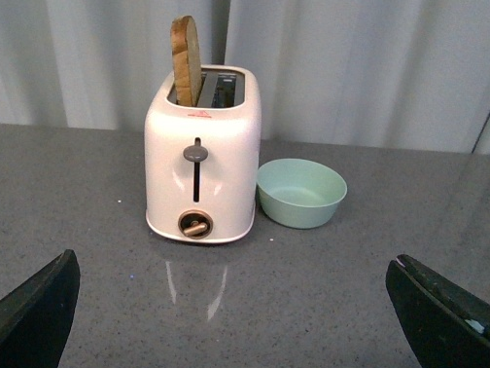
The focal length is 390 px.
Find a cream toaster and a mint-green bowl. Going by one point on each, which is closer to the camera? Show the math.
Cream toaster: at (202, 147), depth ≈ 37.4 cm
Mint-green bowl: at (302, 193), depth ≈ 56.5 cm
Depths: 37.4 < 56.5
Answer: cream toaster
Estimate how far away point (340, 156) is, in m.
0.69
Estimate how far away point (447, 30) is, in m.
0.59
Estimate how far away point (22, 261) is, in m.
0.45
